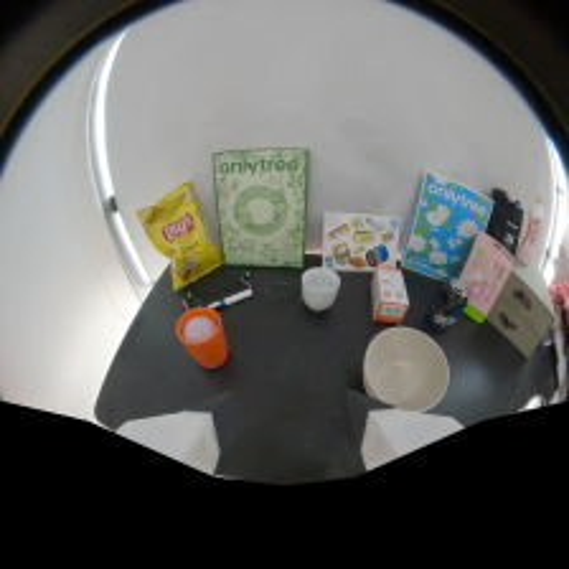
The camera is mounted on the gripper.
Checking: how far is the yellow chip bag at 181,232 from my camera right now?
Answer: 46.4 centimeters
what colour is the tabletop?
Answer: dark grey, nearly black
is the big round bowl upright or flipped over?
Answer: It's upright, with its open side facing up.
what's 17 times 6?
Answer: 102
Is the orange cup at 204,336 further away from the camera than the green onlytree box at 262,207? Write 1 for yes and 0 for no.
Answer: 0
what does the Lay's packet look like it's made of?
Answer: It looks like thin, shiny plastic film.
